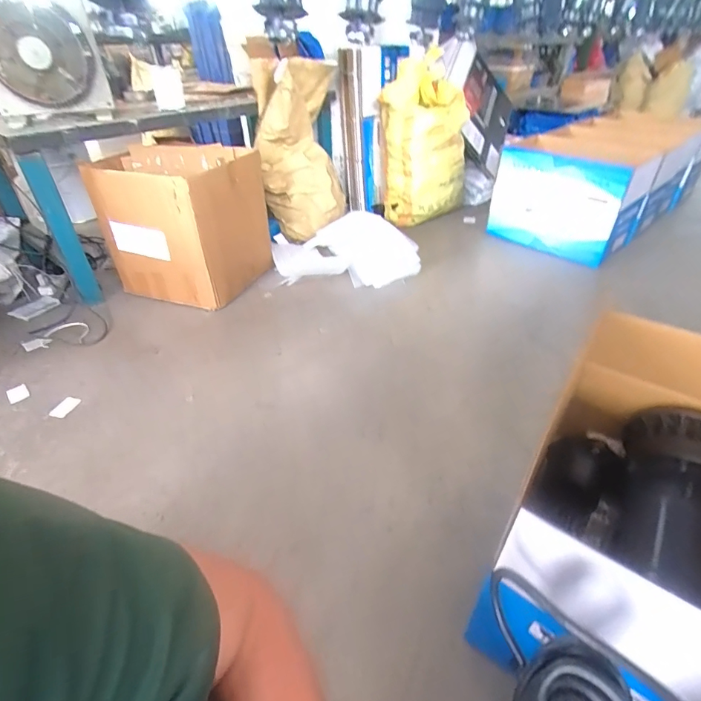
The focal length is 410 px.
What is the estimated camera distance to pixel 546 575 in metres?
0.431

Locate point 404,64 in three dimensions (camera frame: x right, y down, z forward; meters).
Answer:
(0.230, -1.221, 1.763)

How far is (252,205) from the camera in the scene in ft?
5.089

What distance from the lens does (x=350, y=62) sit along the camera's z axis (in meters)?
1.740

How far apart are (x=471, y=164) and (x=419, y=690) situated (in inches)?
90.99

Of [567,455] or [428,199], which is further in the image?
[428,199]

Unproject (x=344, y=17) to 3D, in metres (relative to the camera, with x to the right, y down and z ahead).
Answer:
(-0.021, -1.115, 1.383)

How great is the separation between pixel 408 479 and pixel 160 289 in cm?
118.3

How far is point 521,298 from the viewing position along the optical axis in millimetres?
1371

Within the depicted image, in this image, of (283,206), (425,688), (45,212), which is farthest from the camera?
(283,206)

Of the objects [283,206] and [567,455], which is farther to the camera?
[283,206]

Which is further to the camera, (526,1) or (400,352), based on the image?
(526,1)

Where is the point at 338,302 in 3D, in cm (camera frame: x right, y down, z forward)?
(-4.0, -16.6, 143.1)

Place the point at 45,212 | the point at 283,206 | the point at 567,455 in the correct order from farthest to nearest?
the point at 283,206 → the point at 45,212 → the point at 567,455

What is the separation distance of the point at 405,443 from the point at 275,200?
52.91 inches

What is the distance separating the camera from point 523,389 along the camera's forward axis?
3.393 ft

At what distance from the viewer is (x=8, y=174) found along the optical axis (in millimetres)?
1581

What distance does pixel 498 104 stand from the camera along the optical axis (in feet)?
7.670

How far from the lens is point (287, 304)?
1.475 meters

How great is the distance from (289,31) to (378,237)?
696mm

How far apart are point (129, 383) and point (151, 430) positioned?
178 mm

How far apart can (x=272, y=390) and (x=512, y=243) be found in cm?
136.1

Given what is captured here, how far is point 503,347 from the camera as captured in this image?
1186 mm
